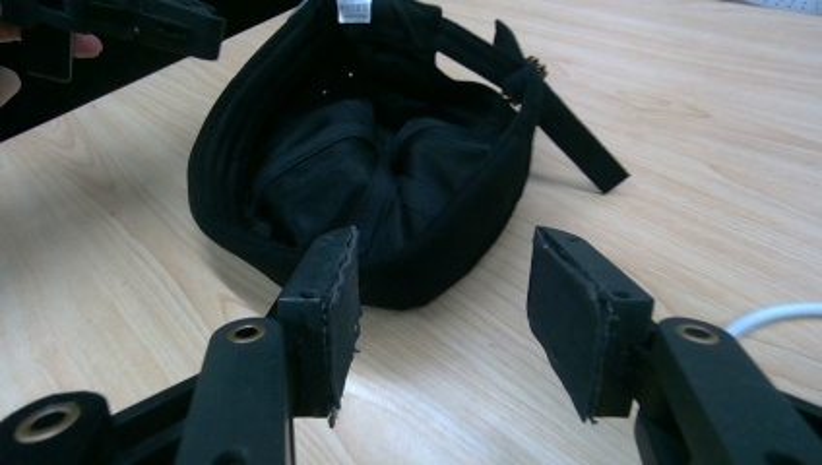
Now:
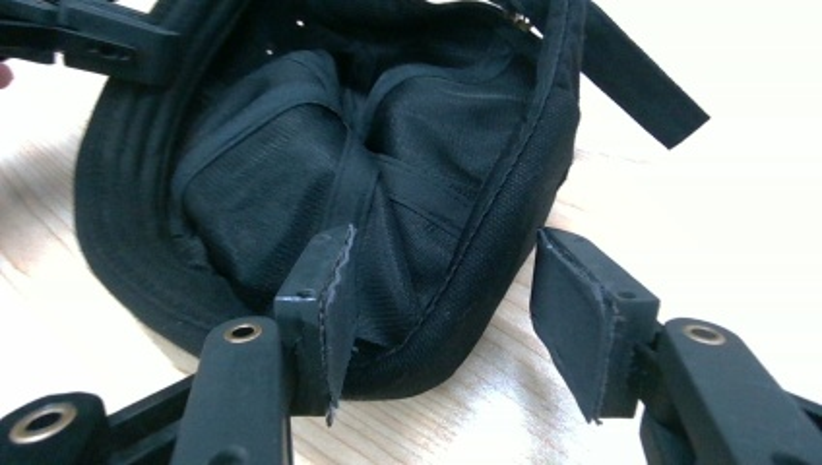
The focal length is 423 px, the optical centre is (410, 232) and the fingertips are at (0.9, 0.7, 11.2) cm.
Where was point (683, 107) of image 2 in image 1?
[611, 166]
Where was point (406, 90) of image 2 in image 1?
[423, 135]
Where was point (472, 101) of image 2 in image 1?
[469, 148]
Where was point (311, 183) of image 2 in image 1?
[352, 189]
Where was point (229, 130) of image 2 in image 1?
[300, 150]
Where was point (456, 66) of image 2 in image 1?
[461, 124]
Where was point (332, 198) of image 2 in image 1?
[365, 201]
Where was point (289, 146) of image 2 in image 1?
[340, 164]
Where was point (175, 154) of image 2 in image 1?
[257, 161]
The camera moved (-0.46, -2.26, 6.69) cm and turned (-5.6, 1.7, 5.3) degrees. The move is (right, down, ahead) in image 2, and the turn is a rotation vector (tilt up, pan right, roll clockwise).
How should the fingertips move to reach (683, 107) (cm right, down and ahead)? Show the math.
Same point in image 1: (611, 166)
Lens distortion: small
Corrected for the turn = (611, 166) rotated by (5.6, -1.7, -5.3) degrees = (591, 106)
Shift in x = 591 − 683 = -92 px
Pixels from centre = 591 − 410 = 181 px
Depth = (focal length × move right − pixels from centre × move ahead) ÷ shift = (423 × (-0.46) − 181 × 6.69) ÷ (-92) = (-194.58 − 1210.89) ÷ (-92) = -1405.47 ÷ (-92) = 15.3 cm
Right of the camera = (x − centre x) × depth ÷ focal length = (683 − 410) × 15.3 ÷ 423 = 9.9 cm
Down from the camera = (y − centre y) × depth ÷ focal length = (107 − 232) × 15.3 ÷ 423 = -4.5 cm
Offset = (right, down, depth) − fingertips = (9.9, -4.5, 15.3) − (0.9, 0.7, 11.2) = (9.0, -5.2, 4.1) cm
Between the fingers? no
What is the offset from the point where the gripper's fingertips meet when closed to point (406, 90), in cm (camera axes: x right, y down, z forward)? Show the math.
Same point in image 1: (423, 135)
Lens distortion: small
Corrected for the turn = (423, 135) rotated by (5.6, -1.7, -5.3) degrees = (399, 90)
Shift in x = 399 − 406 = -7 px, too small to triangulate
Depth by eye ≈ 16.5 cm
Right of the camera = (x − centre x) × depth ÷ focal length = (406 − 410) × 16.5 ÷ 423 = -0.2 cm
Down from the camera = (y − centre y) × depth ÷ focal length = (90 − 232) × 16.5 ÷ 423 = -5.5 cm
Offset = (right, down, depth) − fingertips = (-0.2, -5.5, 16.5) − (0.9, 0.7, 11.2) = (-1.1, -6.2, 5.3) cm
Between the fingers? no
